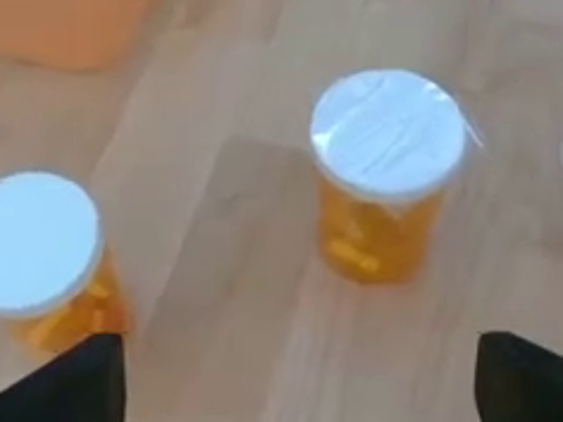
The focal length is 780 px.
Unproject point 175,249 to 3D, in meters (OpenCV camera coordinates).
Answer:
(-0.040, 0.014, 0.284)

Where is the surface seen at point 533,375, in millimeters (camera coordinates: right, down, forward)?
(29, 19, 91)

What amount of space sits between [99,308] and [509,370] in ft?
0.567

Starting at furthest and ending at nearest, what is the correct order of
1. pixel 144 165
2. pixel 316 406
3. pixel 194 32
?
pixel 194 32 → pixel 144 165 → pixel 316 406

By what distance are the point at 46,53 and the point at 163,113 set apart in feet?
0.194

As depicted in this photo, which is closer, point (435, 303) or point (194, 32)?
point (435, 303)

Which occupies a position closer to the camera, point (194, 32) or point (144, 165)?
point (144, 165)

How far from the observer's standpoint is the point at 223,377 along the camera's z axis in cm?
25.8

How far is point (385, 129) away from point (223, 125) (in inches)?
3.98

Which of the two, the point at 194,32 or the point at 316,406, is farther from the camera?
the point at 194,32

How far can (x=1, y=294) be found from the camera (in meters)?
0.204

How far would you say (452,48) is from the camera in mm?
329

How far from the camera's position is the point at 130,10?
33.0 cm

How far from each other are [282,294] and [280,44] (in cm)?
11.8

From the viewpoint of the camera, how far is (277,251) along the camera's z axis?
282mm

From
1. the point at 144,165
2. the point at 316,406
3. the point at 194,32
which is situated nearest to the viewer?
the point at 316,406

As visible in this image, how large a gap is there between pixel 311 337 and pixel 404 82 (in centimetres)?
9.1

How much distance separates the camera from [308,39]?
0.335 m

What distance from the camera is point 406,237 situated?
0.821ft

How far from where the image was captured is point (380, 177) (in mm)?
220

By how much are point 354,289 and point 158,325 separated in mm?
70

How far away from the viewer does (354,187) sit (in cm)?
22.0

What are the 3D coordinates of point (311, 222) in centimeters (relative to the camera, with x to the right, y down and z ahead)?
(1.1, 0.5, 28.8)
